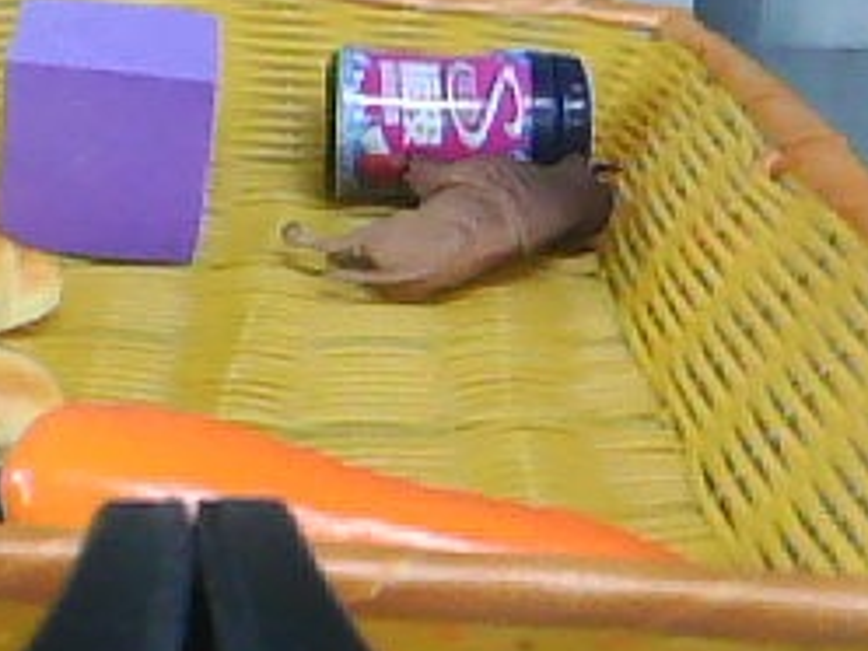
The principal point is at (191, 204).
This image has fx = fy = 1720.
<question>so where's the small jar relative to the camera? x, y, z please, in millimetres, axes x right, y up, z forward.</question>
<answer>[100, 31, 522]</answer>
